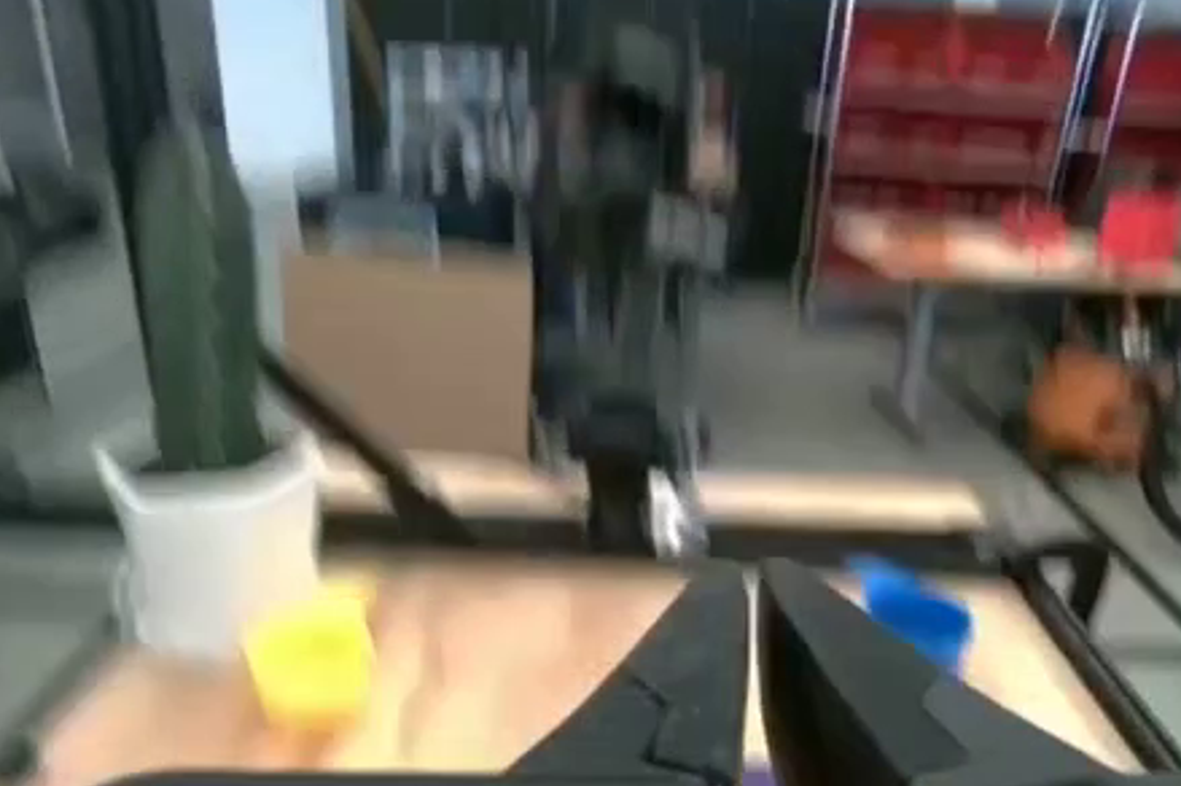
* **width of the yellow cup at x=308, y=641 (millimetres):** 80
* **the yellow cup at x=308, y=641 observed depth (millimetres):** 583
